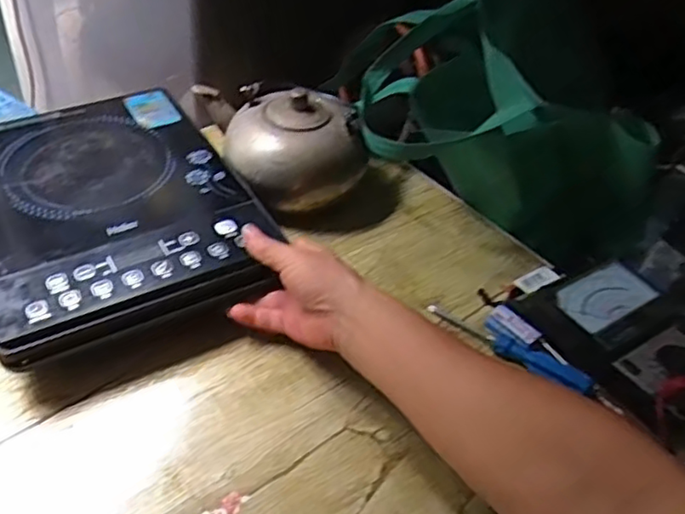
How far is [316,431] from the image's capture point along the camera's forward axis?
544 millimetres

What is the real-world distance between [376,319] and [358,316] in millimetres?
16

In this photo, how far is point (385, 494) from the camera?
0.513 m

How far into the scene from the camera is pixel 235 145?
27.99 inches

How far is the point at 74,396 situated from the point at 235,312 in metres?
0.160

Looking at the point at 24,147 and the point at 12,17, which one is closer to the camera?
the point at 24,147

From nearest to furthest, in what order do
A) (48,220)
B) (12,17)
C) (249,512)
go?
(249,512) < (48,220) < (12,17)

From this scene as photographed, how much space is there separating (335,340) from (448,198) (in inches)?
13.26

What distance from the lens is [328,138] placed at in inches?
27.25

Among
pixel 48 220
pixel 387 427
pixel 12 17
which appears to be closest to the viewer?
pixel 387 427

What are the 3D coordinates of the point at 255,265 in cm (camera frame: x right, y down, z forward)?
(-7.9, 0.8, 57.5)

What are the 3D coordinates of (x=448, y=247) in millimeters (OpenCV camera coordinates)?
(119, -11, 730)

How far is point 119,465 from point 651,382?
45.7 centimetres

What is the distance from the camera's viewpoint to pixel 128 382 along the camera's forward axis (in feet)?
1.853

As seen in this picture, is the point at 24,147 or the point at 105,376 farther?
the point at 24,147

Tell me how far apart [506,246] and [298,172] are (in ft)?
0.832

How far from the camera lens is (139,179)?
26.04 inches

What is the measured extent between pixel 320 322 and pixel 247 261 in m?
0.092

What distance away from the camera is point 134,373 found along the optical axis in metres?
0.567

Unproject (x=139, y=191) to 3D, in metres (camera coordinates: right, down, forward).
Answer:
(-0.214, -0.069, 0.656)

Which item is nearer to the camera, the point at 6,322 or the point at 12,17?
the point at 6,322

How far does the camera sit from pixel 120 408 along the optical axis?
54.5cm

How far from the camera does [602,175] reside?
67.2cm
